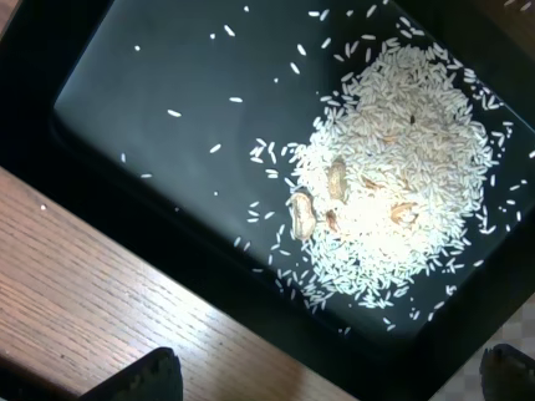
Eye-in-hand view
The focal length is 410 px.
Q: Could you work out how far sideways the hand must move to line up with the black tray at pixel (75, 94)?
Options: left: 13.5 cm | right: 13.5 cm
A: left: 13.5 cm
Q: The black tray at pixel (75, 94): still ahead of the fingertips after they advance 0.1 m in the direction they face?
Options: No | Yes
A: Yes
